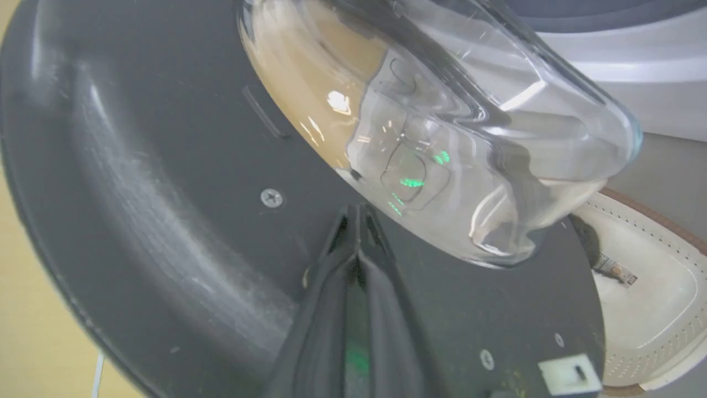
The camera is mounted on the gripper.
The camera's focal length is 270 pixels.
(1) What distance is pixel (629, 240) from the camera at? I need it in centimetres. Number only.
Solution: 43.2
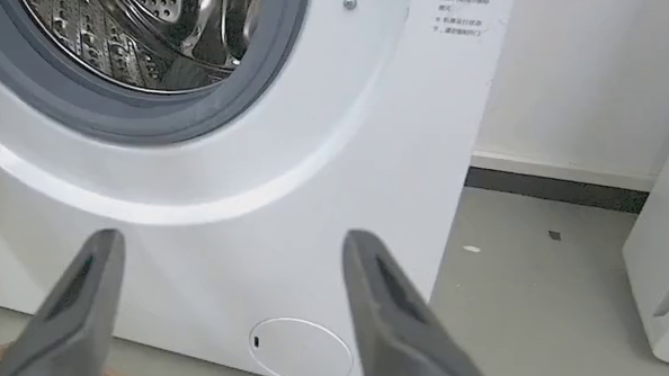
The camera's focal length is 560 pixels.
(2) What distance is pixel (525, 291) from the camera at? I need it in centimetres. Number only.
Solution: 85.8
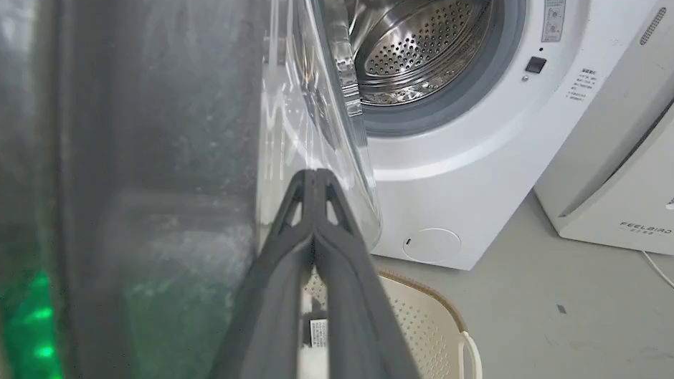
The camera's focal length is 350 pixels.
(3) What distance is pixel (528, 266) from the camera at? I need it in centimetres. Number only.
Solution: 88.4
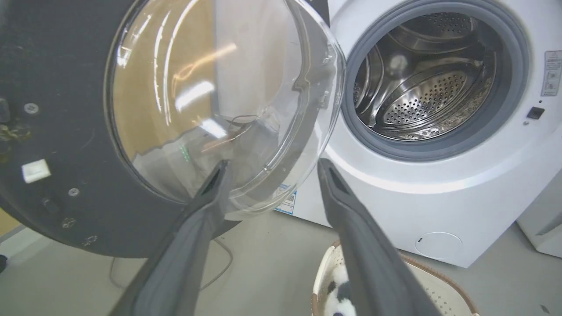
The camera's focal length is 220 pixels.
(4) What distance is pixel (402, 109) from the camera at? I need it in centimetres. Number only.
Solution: 77.0
